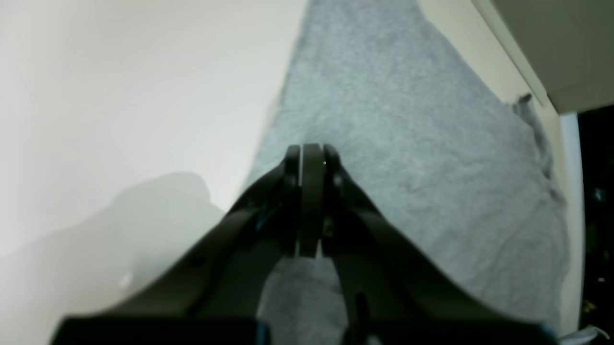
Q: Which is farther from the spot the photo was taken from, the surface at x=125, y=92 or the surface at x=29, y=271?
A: The surface at x=125, y=92
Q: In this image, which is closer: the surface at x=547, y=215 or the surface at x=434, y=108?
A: The surface at x=434, y=108
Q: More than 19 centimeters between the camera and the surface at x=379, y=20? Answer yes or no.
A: Yes
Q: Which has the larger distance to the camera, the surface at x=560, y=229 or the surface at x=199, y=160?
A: The surface at x=560, y=229
